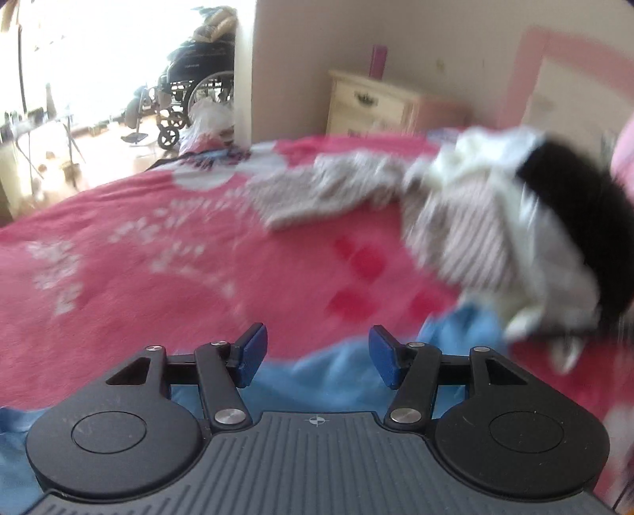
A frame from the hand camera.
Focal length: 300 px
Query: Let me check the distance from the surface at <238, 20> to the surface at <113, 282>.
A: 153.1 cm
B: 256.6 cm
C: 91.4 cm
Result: A
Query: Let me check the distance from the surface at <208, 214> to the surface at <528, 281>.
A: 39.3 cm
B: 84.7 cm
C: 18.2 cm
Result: A
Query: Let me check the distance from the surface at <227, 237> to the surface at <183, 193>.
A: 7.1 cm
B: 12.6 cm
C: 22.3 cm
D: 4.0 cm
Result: B
